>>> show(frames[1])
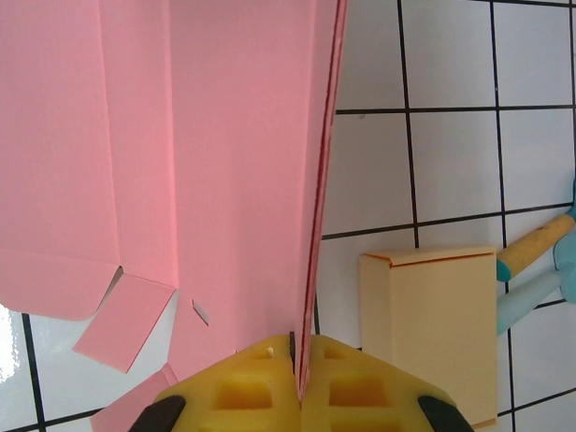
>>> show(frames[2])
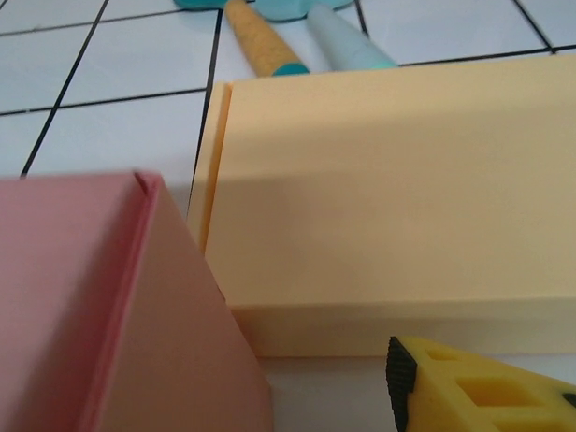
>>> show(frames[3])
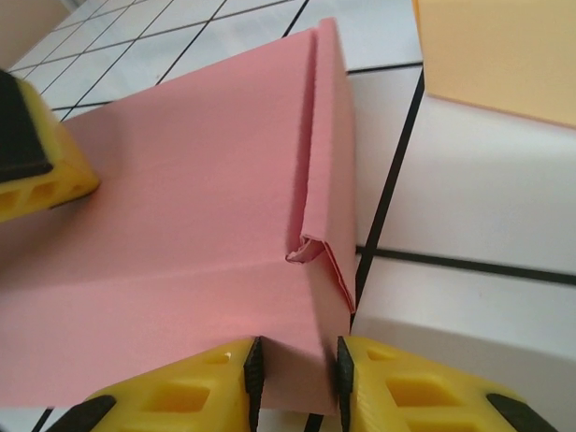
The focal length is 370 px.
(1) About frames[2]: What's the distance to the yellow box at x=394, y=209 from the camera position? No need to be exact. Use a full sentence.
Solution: The scene depth at the yellow box at x=394, y=209 is 111 millimetres.
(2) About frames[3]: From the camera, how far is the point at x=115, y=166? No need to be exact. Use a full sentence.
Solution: Seen from the camera, the point at x=115, y=166 lies at a depth of 138 millimetres.
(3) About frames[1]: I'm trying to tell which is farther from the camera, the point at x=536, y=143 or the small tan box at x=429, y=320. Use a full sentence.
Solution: Between the point at x=536, y=143 and the small tan box at x=429, y=320, the more distant from the lens is the point at x=536, y=143.
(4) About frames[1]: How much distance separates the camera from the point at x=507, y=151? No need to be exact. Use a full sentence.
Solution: The z-distance from the camera to the point at x=507, y=151 is 351 millimetres.
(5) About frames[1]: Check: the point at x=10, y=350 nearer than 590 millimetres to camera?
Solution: yes
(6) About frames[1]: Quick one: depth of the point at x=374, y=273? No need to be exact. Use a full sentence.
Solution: The point at x=374, y=273 has a depth from the camera of 288 millimetres.
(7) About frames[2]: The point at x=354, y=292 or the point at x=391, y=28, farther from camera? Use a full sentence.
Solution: Between the point at x=391, y=28 and the point at x=354, y=292, the one that lies farther from the camera is the point at x=391, y=28.
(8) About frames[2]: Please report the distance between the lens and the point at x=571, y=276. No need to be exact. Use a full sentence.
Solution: The depth of the point at x=571, y=276 is 93 millimetres.
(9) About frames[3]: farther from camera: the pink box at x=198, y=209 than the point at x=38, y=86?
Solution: no
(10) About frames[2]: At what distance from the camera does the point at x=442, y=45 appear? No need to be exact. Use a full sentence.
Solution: The camera is separated from the point at x=442, y=45 by 222 millimetres.
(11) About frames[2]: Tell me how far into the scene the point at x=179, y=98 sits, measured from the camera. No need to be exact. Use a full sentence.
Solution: The distance between the lens and the point at x=179, y=98 is 223 millimetres.
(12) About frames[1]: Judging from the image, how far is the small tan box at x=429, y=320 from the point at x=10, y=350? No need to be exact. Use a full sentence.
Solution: Measured point to point, the small tan box at x=429, y=320 and the point at x=10, y=350 are 290 millimetres apart.
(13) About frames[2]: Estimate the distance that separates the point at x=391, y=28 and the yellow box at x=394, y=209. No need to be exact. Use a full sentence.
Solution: The distance from the point at x=391, y=28 to the yellow box at x=394, y=209 is 178 millimetres.
